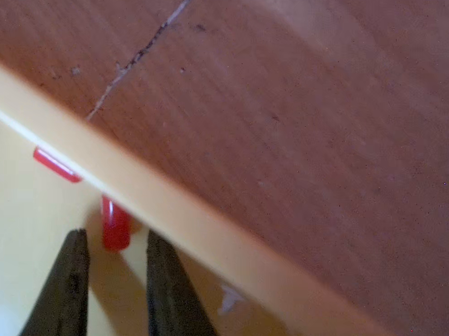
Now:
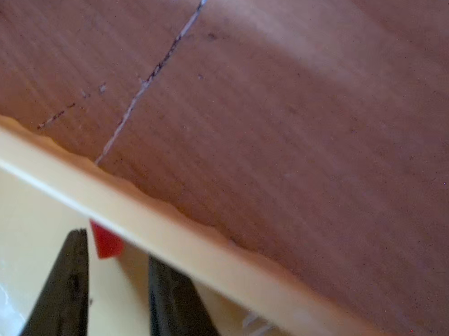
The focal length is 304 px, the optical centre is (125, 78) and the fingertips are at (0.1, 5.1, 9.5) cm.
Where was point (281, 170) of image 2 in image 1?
[256, 178]
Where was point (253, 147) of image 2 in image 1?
[230, 151]
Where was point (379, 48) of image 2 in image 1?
[368, 61]
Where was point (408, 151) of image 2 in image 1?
[382, 170]
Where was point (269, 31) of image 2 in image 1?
[260, 30]
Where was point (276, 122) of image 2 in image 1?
[256, 127]
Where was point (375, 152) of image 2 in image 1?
[351, 169]
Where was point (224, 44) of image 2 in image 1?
[211, 38]
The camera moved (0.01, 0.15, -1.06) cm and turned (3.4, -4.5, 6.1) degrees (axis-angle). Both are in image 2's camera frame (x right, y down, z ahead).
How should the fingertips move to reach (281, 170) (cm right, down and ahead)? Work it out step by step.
In image 1: (256, 178)
Lens distortion: small
With the camera's turn undone = (256, 178) rotated by (-3.4, 4.5, -6.1) degrees = (300, 186)
Parallax in x = 300 − 281 = 19 px
Pixels from centre = 300 − 125 = 175 px
Depth = (focal length × move right − pixels from centre × move ahead) / parallax = (304 × 0.01 − 175 × (-1.06)) / 19 = (3.04 − (-185.5)) / 19 = 188.54 / 19 = 9.9 cm
Right of the camera ≈ 5.1 cm
Down from the camera ≈ 2.8 cm
From the fingertips = (right, down, depth) − fingertips = (5.1, 2.8, 9.9) − (0.1, 5.1, 9.5) = (5.0, -2.3, 0.4) cm
Between the fingers? no
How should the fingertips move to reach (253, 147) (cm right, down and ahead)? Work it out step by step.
In image 1: (230, 151)
Lens distortion: small
With the camera's turn undone = (230, 151) rotated by (-3.4, 4.5, -6.1) degrees = (268, 160)
Parallax in x = 268 − 253 = 15 px
Pixels from centre = 268 − 125 = 143 px
Depth = (focal length × move right − pixels from centre × move ahead) / parallax = (304 × 0.01 − 143 × (-1.06)) / 15 = (3.04 − (-151.58)) / 15 = 154.62 / 15 = 10.3 cm
Right of the camera = (x − centre x) × depth / focal length = (253 − 125) × 10.3 / 304 = 4.3 cm
Down from the camera = (y − centre y) × depth / focal length = (147 − 78) × 10.3 / 304 = 2.3 cm
From the fingertips = (right, down, depth) − fingertips = (4.3, 2.3, 10.3) − (0.1, 5.1, 9.5) = (4.2, -2.8, 0.8) cm
Between the fingers? no
